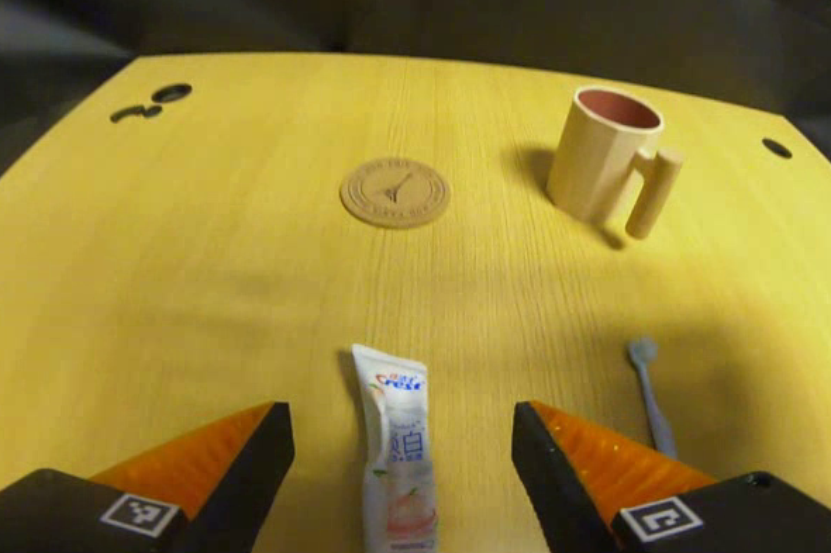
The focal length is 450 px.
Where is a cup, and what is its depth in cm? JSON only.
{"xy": [595, 134], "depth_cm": 31.1}
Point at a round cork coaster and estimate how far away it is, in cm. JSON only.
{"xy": [393, 190], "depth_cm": 37.4}
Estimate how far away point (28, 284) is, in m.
0.257
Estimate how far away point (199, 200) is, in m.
0.349
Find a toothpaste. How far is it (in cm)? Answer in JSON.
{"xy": [393, 380], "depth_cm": 22.8}
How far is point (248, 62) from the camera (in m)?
0.553
